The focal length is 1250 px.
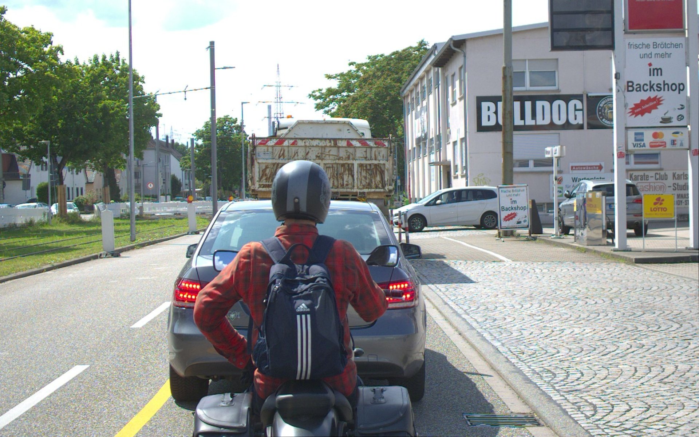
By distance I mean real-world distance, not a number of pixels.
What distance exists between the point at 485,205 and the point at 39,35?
77.8 ft

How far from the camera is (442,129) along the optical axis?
6723 cm

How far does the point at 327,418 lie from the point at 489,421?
4.29 m

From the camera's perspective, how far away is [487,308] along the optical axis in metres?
15.9

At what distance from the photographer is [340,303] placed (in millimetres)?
4739

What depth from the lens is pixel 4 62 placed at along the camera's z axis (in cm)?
5598

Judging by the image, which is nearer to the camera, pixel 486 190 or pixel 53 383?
pixel 53 383

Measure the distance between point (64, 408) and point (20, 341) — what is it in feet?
14.6

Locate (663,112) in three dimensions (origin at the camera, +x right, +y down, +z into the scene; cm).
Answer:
(648, -206, 2559)

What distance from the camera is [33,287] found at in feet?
68.5

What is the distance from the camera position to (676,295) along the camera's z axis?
1663 centimetres

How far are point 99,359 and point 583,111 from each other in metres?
40.2

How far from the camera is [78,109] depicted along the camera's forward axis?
73552 mm

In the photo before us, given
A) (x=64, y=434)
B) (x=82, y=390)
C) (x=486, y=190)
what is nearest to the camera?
(x=64, y=434)

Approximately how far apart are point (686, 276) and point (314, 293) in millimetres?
16407

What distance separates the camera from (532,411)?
8924 millimetres

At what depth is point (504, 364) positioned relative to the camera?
11.1 metres

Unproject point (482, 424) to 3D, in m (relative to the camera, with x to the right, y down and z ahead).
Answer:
(0.93, 1.43, 8.56)

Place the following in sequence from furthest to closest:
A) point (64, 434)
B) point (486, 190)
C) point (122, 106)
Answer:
1. point (122, 106)
2. point (486, 190)
3. point (64, 434)

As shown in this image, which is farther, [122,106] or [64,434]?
[122,106]

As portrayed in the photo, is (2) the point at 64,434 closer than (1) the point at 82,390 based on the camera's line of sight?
Yes

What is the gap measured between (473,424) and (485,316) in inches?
260

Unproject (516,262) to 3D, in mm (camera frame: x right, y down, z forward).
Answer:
(3278, 940, 24234)
